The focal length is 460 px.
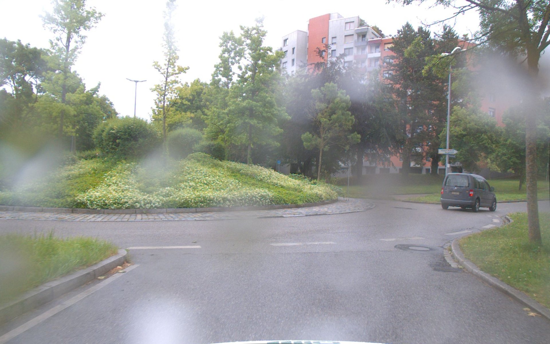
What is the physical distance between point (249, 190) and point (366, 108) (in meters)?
35.8

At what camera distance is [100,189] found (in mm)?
16588

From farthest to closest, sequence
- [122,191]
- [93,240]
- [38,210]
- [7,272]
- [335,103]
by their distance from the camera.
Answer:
[335,103] > [122,191] > [38,210] > [93,240] > [7,272]

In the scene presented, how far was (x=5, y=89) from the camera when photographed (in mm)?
46325

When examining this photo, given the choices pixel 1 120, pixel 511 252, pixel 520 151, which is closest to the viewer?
pixel 511 252

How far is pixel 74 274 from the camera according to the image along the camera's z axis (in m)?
5.83

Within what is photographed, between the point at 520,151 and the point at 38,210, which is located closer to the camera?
the point at 38,210

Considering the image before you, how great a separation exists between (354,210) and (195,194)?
6.38 metres

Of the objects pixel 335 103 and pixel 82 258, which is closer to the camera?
pixel 82 258

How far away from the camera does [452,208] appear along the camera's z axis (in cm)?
2335

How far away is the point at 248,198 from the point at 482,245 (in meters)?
9.62

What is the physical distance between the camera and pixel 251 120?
2368 cm

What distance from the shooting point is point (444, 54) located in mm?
11499

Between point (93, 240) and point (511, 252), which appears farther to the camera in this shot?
point (511, 252)

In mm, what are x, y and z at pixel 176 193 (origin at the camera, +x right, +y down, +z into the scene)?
(-3789, 830, 16944)

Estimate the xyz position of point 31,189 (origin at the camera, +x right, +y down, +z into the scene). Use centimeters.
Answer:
(-878, 69, 1634)

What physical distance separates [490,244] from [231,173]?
13798 mm

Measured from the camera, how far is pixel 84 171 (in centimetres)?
1959

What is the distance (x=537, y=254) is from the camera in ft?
27.4

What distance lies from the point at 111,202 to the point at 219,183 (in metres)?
4.53

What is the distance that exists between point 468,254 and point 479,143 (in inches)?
1485

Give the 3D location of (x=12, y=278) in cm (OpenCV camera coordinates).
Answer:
(-282, 110, 489)

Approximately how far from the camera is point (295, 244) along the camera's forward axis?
31.3 ft
